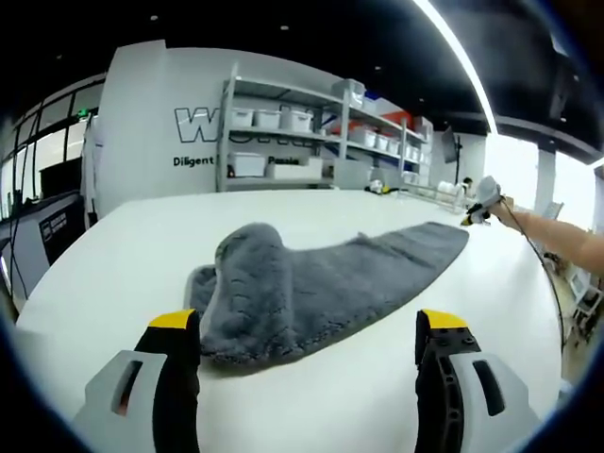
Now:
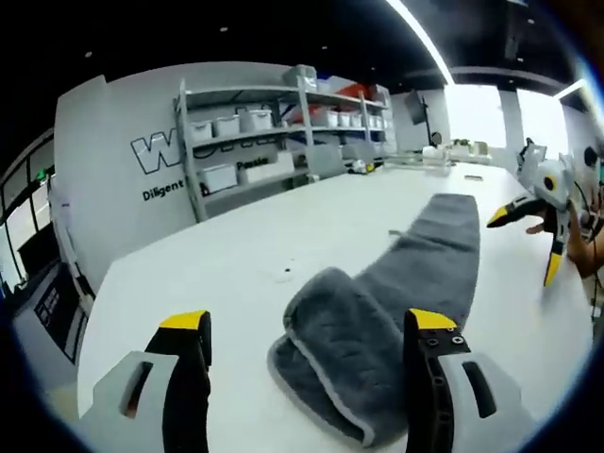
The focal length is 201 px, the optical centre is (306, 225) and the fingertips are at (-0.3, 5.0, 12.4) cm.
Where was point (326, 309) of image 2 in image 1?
[243, 245]
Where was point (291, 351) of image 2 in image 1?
[210, 275]
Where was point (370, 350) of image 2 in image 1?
[255, 285]
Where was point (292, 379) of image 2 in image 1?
[197, 291]
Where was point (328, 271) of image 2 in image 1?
[259, 223]
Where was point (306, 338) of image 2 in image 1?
[223, 268]
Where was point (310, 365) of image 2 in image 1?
[214, 288]
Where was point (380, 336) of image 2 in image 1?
[270, 277]
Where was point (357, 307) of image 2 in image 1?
[264, 252]
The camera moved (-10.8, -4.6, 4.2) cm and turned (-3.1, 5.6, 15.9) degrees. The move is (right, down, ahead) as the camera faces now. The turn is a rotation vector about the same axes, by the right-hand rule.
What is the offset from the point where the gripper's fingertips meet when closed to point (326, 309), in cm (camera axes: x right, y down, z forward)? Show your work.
Same point in image 1: (243, 245)
Lens distortion: small
Without the rotation = (243, 245) rotated by (3.1, -5.6, -15.9) degrees = (228, 254)
Parallax in x = 228 - 326 = -98 px
Pixels from centre = 228 - 306 = -78 px
Depth = (focal length × move right - pixels from centre × move ahead) / parallax = (201 × (-10.8) - (-78) × 4.2) / (-98) = (-2170.8 - (-327.6)) / (-98) = -1843.2 / (-98) = 18.8 cm
Right of the camera ≈ 2.0 cm
Down from the camera ≈ 8.4 cm
From the fingertips = (right, down, depth) - fingertips = (2.0, 8.4, 18.8) - (-0.3, 5.0, 12.4) = (2.3, 3.4, 6.4) cm
Between the fingers? no
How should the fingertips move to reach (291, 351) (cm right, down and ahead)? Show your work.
Same point in image 1: (210, 275)
Lens distortion: too large to triangulate
Depth ≈ 18.2 cm
Right of the camera ≈ -1.6 cm
Down from the camera ≈ 13.4 cm
From the fingertips = (right, down, depth) - fingertips = (-1.6, 13.4, 18.2) - (-0.3, 5.0, 12.4) = (-1.3, 8.4, 5.8) cm
Between the fingers? no
